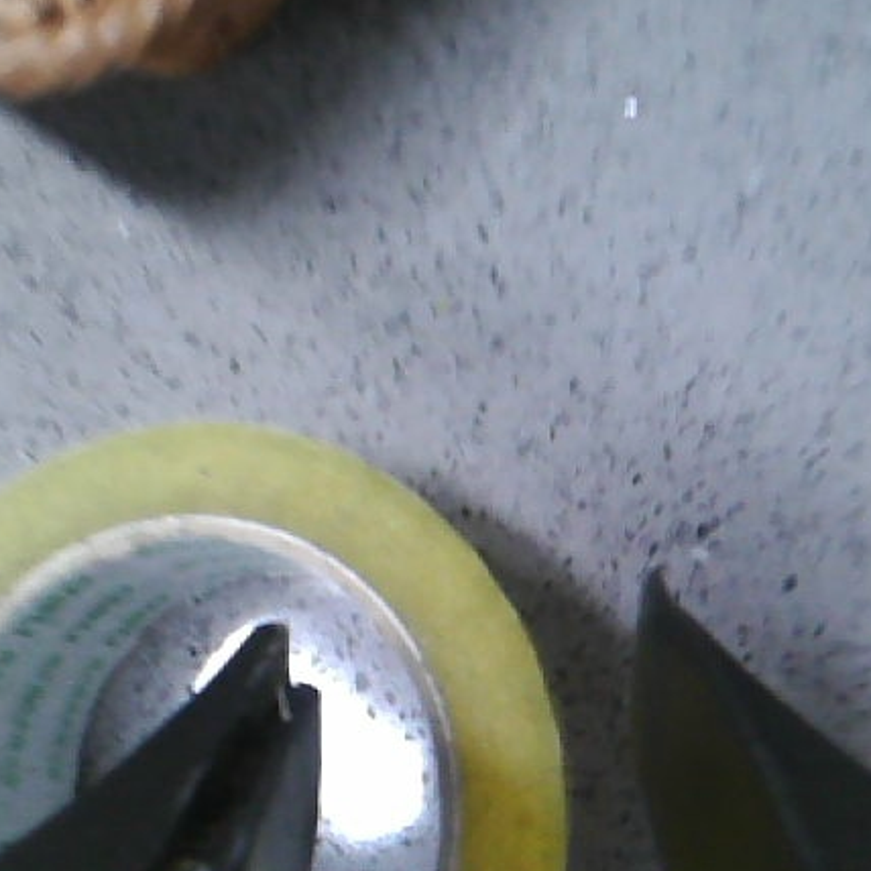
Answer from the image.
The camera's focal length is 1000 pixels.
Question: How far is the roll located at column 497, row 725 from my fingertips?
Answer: 2.9cm.

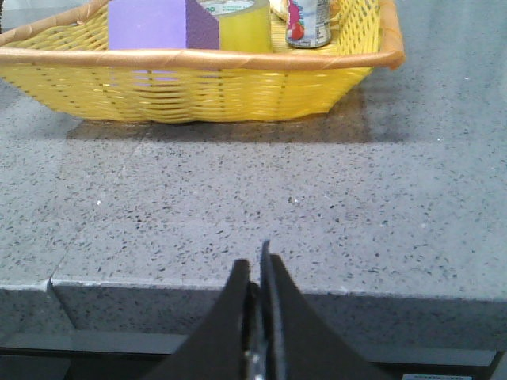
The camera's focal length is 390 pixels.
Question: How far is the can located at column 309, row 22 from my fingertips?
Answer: 34.1cm.

